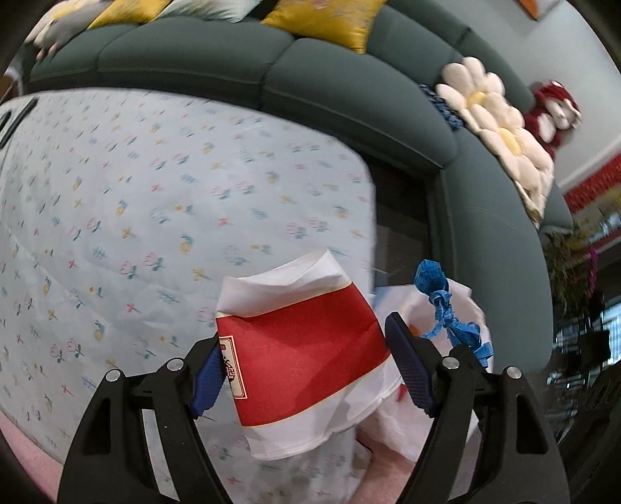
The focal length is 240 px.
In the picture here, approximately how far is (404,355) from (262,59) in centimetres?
78.6

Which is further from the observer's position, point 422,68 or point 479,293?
point 422,68

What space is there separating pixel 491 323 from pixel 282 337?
602 mm

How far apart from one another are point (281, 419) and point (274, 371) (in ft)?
0.071

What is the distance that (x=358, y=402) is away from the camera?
9.2 cm

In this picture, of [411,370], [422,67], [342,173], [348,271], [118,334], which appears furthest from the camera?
[422,67]

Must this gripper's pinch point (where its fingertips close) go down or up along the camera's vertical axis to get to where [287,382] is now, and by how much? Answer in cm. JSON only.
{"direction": "down", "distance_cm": 1.9}

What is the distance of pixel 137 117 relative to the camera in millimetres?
250

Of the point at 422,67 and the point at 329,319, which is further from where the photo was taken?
the point at 422,67

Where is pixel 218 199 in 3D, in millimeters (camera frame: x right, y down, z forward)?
(-105, -60, 253)

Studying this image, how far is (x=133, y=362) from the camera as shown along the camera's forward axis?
0.158 meters

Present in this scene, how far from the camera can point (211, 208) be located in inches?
9.68

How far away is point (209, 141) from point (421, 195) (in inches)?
41.94

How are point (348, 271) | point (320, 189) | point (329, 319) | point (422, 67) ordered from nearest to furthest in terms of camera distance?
1. point (329, 319)
2. point (348, 271)
3. point (320, 189)
4. point (422, 67)

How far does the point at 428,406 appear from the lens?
0.056 meters

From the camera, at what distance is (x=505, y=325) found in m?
0.457

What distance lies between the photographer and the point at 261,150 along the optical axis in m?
0.301

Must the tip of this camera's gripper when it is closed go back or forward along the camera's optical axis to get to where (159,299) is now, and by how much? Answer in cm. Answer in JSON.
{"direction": "forward", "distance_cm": 6.1}

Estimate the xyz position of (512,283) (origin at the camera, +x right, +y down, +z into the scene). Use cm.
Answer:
(58.5, 9.2, 50.9)

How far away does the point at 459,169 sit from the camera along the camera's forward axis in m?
0.682

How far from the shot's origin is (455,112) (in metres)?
0.854

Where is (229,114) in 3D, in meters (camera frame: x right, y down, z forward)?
(-0.126, -0.212, 0.309)

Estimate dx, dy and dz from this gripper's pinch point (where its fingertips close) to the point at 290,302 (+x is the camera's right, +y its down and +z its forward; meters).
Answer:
(-0.008, -0.015, -0.038)

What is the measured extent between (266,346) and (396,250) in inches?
35.70

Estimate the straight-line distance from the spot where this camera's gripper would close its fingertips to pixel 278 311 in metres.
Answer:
0.042
